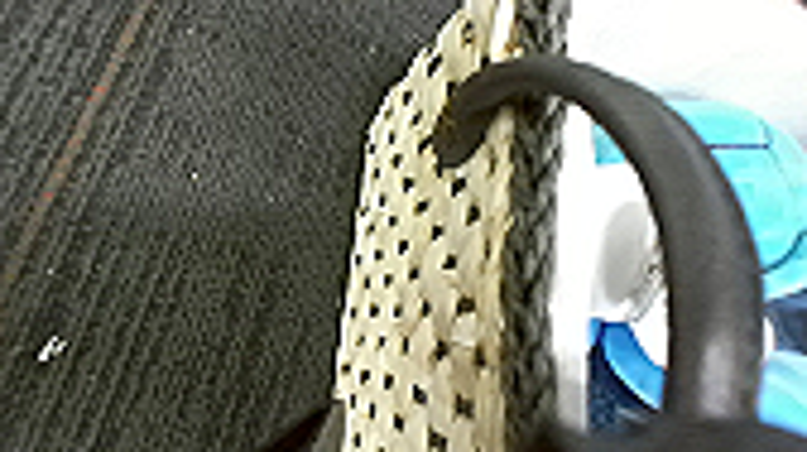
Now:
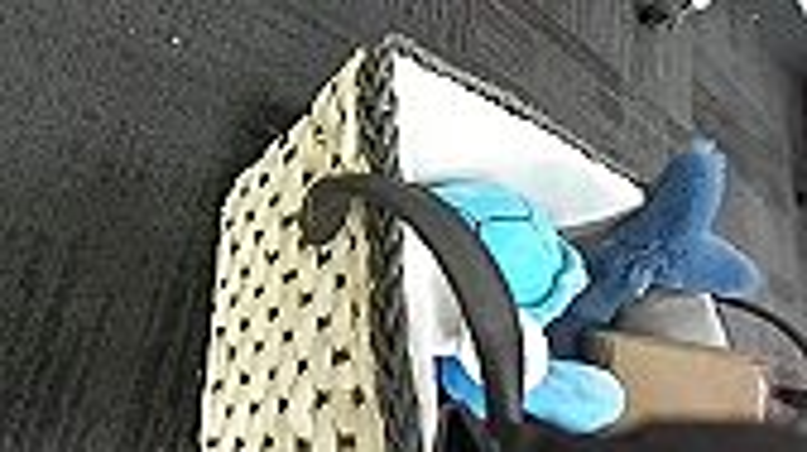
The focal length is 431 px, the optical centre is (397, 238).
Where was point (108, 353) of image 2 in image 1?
[302, 390]
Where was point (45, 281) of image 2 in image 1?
[246, 303]
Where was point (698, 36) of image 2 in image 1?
out of view
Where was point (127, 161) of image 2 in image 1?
[324, 174]
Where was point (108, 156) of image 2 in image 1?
[307, 169]
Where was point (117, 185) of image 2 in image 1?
[315, 200]
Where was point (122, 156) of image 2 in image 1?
[320, 169]
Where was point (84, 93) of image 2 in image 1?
[287, 104]
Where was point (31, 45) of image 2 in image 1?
[243, 58]
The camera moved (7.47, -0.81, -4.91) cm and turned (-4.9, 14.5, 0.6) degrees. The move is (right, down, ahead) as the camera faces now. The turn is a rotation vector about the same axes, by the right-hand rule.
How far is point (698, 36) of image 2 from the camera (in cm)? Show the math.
In image 1: out of view, so can't triangulate
Depth ≈ 99.5 cm
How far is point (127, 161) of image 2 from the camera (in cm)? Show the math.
In image 1: (324, 174)
Lens distortion: small
With the camera's turn undone = (324, 174) rotated by (4.9, -14.5, -0.6) degrees = (201, 130)
Parallax in x = 201 - 127 = 74 px
Pixels from centre = 201 - 397 = -196 px
Depth = (focal length * move right - pixels from centre * move ahead) / parallax = (431 * 7.47 - (-196) * (-4.91)) / 74 = (3219.57 - 962.36) / 74 = 2257.21 / 74 = 30.5 cm
